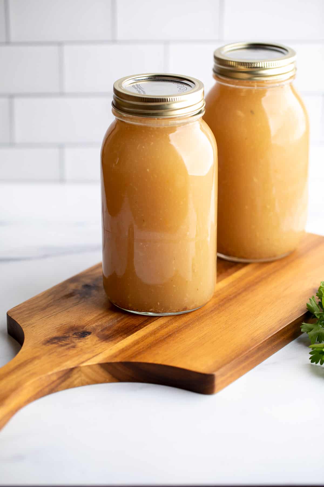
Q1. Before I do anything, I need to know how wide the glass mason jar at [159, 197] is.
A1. It measures about 110 mm.

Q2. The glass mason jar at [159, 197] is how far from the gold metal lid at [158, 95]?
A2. approx 96 mm

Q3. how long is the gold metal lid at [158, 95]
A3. Approximately 85 mm.

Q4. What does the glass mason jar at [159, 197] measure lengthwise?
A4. It's about 233 mm long.

